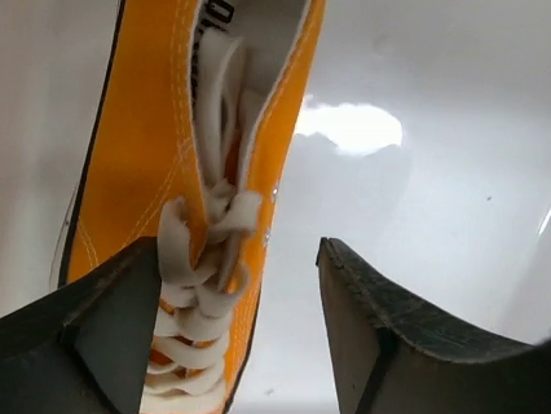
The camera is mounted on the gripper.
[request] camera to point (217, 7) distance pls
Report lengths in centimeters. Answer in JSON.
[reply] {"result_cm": 14.6}
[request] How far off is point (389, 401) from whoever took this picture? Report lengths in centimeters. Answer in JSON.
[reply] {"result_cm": 7.3}
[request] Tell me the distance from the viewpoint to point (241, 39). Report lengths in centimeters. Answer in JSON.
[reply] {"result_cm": 14.7}
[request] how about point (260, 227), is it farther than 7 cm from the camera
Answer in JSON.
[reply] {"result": true}
